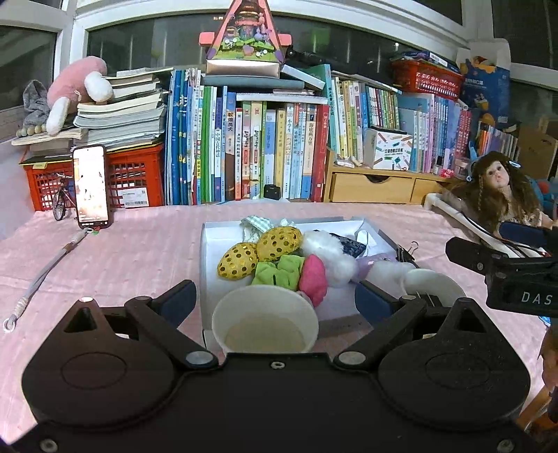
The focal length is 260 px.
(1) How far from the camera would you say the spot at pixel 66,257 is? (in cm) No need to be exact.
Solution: 33
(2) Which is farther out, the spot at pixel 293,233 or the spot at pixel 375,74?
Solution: spot at pixel 375,74
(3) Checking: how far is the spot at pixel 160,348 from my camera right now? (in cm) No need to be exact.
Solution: 6
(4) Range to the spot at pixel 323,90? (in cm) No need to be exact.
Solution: 55
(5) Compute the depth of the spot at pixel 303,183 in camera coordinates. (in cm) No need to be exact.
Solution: 63
